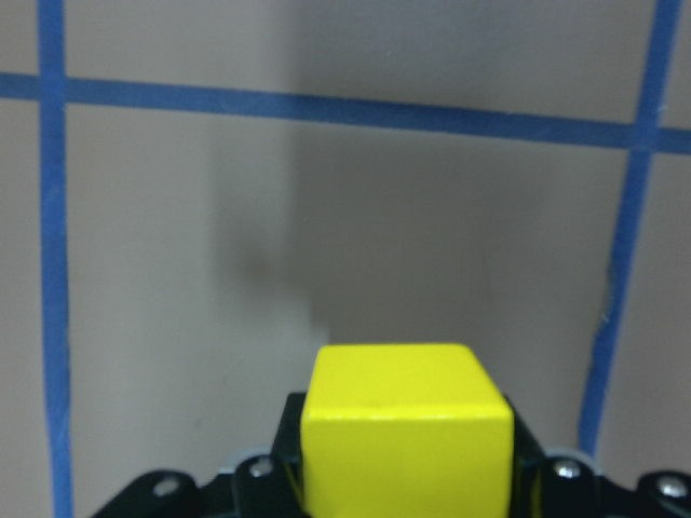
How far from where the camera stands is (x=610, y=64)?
7.75 inches

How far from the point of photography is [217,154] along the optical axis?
203 millimetres

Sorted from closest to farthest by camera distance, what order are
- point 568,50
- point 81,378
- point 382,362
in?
point 382,362, point 568,50, point 81,378

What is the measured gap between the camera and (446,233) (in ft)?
0.684

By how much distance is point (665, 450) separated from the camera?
22.4 centimetres

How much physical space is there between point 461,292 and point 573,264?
48 millimetres

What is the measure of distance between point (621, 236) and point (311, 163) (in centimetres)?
13.2

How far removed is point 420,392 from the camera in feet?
0.427

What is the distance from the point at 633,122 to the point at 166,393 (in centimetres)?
22.6

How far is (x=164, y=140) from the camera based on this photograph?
0.202 meters

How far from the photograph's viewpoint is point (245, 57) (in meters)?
0.197

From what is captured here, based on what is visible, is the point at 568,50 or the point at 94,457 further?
the point at 94,457

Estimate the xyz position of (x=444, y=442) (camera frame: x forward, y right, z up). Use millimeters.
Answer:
(122, 23, -44)

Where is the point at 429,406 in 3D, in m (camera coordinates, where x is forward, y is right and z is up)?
(0.123, 0.020, -0.036)

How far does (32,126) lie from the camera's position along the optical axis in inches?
7.88

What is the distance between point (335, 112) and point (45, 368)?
0.165 m

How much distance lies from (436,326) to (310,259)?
0.061 metres

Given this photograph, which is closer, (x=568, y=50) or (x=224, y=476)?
(x=224, y=476)

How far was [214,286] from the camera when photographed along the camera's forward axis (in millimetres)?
212

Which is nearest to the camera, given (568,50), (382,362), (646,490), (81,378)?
(646,490)

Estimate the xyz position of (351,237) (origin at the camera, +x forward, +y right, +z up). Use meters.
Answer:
(0.209, 0.001, 0.010)

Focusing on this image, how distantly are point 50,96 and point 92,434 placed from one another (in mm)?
145

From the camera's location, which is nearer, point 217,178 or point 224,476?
point 224,476
